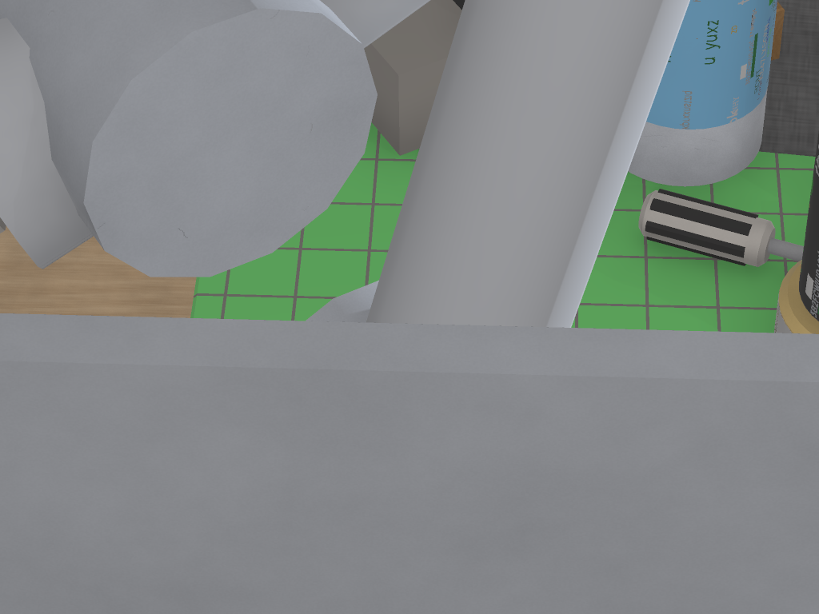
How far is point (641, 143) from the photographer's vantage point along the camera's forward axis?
4.586ft

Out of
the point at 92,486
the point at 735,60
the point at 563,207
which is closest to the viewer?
the point at 92,486

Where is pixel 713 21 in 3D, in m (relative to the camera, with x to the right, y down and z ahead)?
(0.153, -0.144, 1.331)

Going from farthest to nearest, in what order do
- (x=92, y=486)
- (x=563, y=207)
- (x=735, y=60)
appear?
(x=735, y=60) > (x=563, y=207) > (x=92, y=486)

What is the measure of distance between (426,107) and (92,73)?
624 mm

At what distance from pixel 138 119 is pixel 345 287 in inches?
22.11

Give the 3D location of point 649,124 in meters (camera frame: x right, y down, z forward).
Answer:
(0.126, -0.096, 1.386)

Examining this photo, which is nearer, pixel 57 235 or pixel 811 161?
pixel 57 235

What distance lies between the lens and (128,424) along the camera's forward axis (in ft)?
2.623

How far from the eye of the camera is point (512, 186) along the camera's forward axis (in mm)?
979

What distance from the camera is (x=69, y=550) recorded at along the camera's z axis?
2.764ft

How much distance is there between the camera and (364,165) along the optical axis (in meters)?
1.425

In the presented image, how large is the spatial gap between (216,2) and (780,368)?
202 millimetres

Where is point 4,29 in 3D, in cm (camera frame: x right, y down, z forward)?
(-12.8, -8.7, 83.4)

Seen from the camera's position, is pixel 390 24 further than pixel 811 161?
No

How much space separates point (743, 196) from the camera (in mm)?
1405

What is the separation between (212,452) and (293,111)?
0.366ft

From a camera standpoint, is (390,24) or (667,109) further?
(667,109)

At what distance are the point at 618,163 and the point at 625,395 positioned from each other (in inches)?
8.77

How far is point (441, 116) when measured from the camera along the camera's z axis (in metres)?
0.994

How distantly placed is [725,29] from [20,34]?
0.583m

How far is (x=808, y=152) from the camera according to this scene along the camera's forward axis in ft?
4.684

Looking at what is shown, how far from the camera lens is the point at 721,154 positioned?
139.8 centimetres
